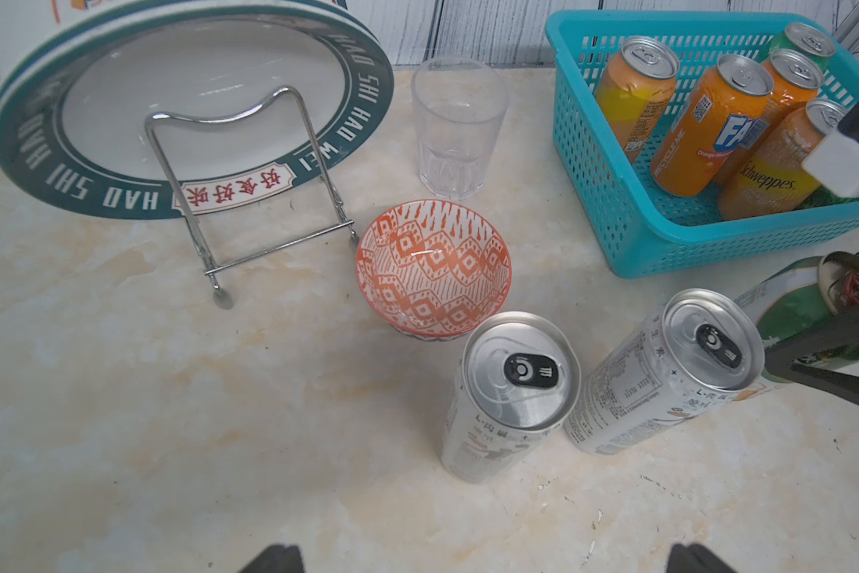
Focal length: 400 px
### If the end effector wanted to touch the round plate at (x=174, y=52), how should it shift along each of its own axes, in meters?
You'd move 0.137 m to the left, 0.112 m up and 0.153 m forward.

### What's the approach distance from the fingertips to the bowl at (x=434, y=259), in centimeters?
Close to 26.7 cm.

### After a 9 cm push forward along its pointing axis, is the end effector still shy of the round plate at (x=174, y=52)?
Yes.

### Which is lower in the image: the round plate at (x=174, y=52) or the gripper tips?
In the image, the gripper tips appear lower than the round plate at (x=174, y=52).

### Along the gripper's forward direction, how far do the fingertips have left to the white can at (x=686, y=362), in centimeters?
Roughly 10.0 cm.

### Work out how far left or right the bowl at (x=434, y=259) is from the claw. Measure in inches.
Should be 1.3 in to the left.

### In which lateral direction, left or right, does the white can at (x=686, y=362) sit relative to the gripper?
It's right for the white can at (x=686, y=362).

